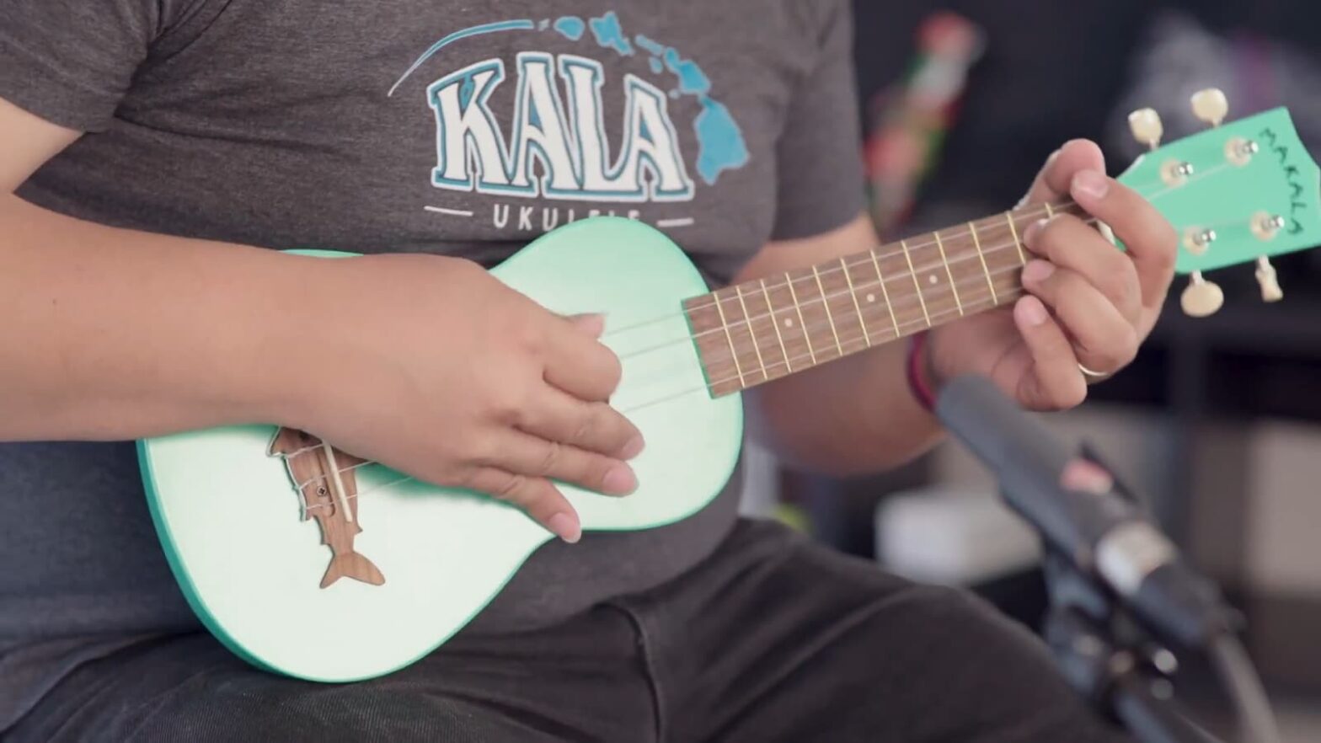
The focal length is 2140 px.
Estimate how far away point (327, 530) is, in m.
1.026
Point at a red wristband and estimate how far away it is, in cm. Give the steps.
Pixel: (920, 373)
Edge pixels: (914, 336), (927, 411)
Span in pixels = √((927 − 914)² + (411 − 336)²) = 76 px
True span ≈ 4.4 cm
Distance from the camera = focal length × true span ÷ span in pixels = 2140 × 4.4 ÷ 76 = 123.9 cm
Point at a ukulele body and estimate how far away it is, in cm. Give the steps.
Pixel: (425, 525)
Edge pixels: (197, 610), (693, 350)
Span in pixels = √((693 − 197)² + (610 − 350)²) = 560 px
True span ≈ 27.3 cm
Distance from the camera = focal length × true span ÷ span in pixels = 2140 × 27.3 ÷ 560 = 104.3 cm
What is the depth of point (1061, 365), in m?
1.118
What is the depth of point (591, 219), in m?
1.103
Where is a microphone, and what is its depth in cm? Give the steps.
Pixel: (1083, 515)
Edge pixels: (946, 385), (1218, 636)
Span in pixels = √((1218 − 946)² + (636 − 385)²) = 370 px
True span ≈ 15.0 cm
Distance from the camera = focal length × true span ÷ span in pixels = 2140 × 15.0 ÷ 370 = 86.8 cm
